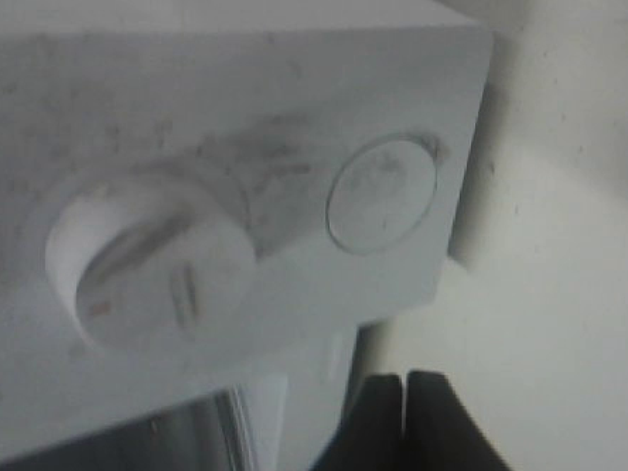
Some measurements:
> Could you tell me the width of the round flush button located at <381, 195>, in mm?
34
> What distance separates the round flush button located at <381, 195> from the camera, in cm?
18.5
